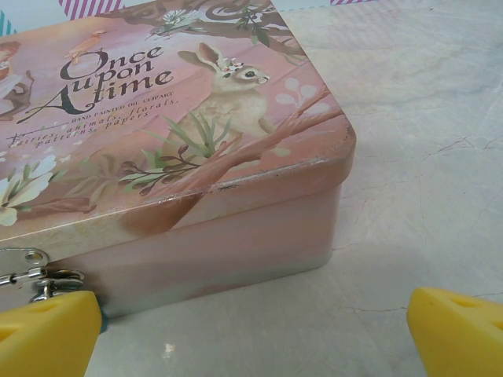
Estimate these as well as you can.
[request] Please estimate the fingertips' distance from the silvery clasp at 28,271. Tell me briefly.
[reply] roughly 80 mm
